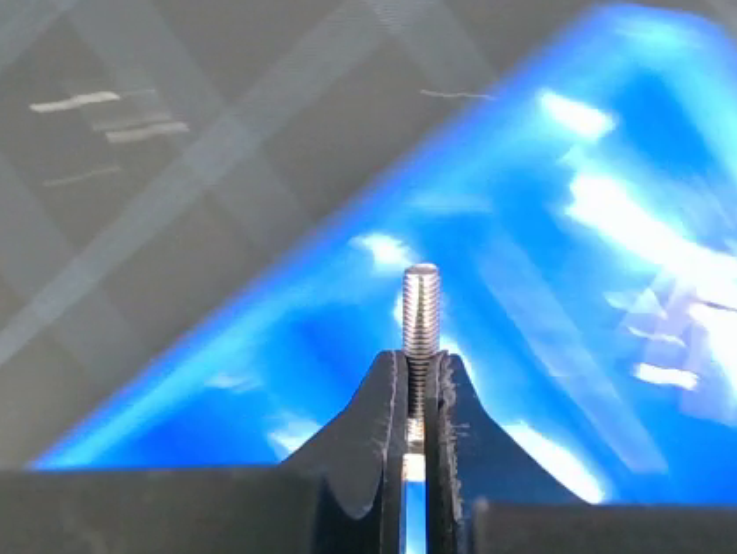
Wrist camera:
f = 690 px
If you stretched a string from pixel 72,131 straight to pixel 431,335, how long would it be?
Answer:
262 mm
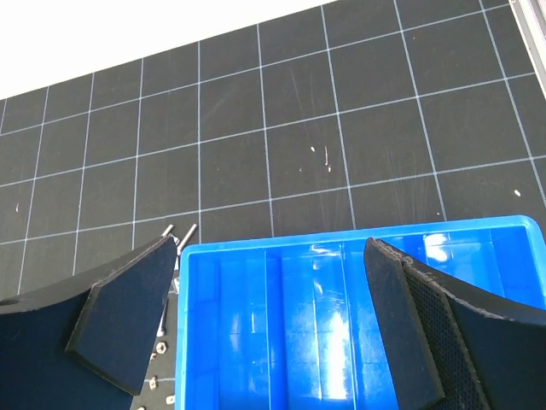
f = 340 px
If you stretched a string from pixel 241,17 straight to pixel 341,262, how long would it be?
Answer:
420 mm
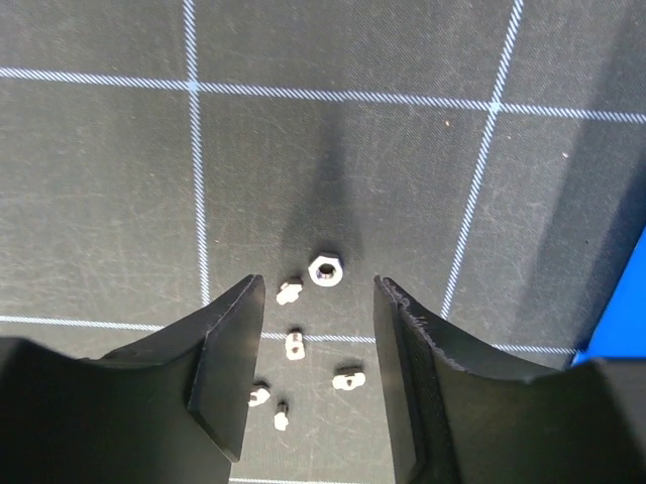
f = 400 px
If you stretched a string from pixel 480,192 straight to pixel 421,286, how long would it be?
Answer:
48 mm
